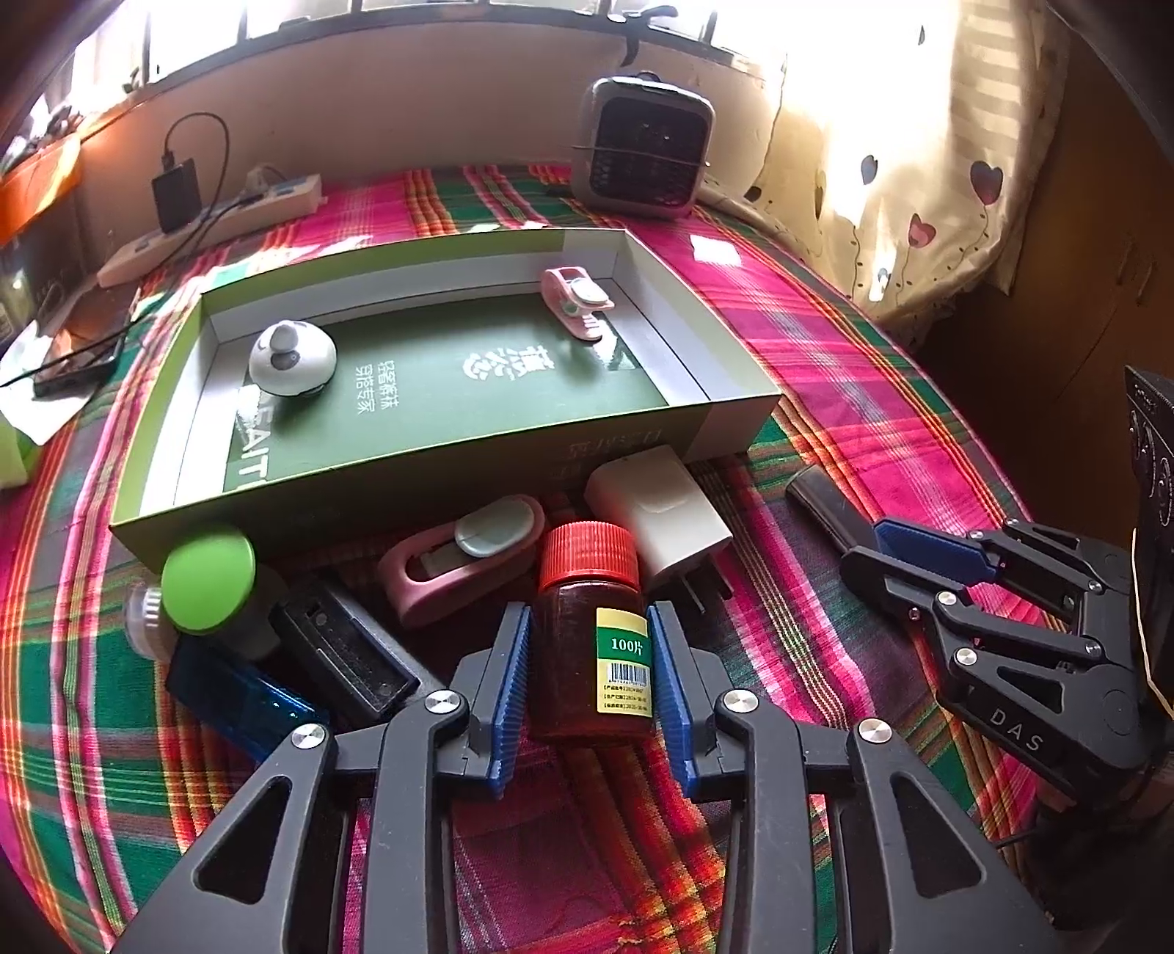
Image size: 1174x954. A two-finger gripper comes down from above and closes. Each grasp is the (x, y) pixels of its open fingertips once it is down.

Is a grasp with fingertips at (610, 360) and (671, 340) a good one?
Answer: No

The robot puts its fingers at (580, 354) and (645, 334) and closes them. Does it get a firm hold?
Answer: No

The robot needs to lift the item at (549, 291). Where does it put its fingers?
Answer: [[535, 318], [612, 312]]

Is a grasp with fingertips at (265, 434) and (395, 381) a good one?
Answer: No

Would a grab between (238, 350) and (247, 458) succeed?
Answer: No

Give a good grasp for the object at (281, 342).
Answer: [[235, 399], [360, 345]]

